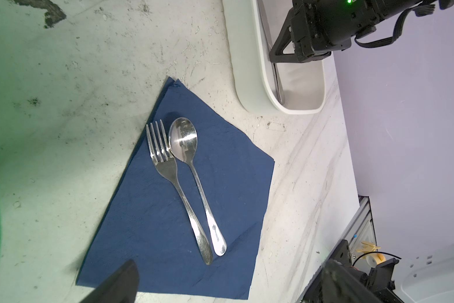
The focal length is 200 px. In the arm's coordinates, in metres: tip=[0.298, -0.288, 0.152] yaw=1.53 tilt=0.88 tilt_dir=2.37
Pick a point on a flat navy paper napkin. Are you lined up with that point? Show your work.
Flat navy paper napkin: pixel (146, 224)
Going straight down, the gripper lands at: (147, 231)
Offset right in the image ~ -0.001 m
Offset up in the image ~ 0.007 m
Image right, in the arm's axes = (cos(yaw), sin(yaw)) = (cos(1.53), sin(1.53)) = (0.041, 0.999)
Image up, in the arm's axes = (-sin(yaw), cos(yaw)) = (-0.999, 0.041)
Move = offset right * image right + offset up * image up = -0.001 * (0.041, 0.999) + 0.007 * (-0.999, 0.041) = (-0.007, -0.001) m
New position = tip + move = (0.298, -0.288) + (-0.007, -0.001) = (0.291, -0.289) m
Distance to move = sqrt((-0.007)**2 + (-0.001)**2) = 0.007 m
Lined up (within 0.02 m)? 0.007 < 0.02, so yes
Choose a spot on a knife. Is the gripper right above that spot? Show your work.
Knife: pixel (279, 87)
Going straight down, the gripper lands at: (147, 231)
Offset right in the image ~ 0.215 m
Offset up in the image ~ 0.208 m
Image right, in the arm's axes = (cos(yaw), sin(yaw)) = (cos(1.53), sin(1.53)) = (0.041, 0.999)
Image up, in the arm's axes = (-sin(yaw), cos(yaw)) = (-0.999, 0.041)
Move = offset right * image right + offset up * image up = 0.215 * (0.041, 0.999) + 0.208 * (-0.999, 0.041) = (-0.199, 0.223) m
New position = tip + move = (0.298, -0.288) + (-0.199, 0.223) = (0.099, -0.065) m
Distance to move = sqrt((-0.199)**2 + 0.223**2) = 0.299 m
Lined up (within 0.02 m)? 0.299 >= 0.02, so no
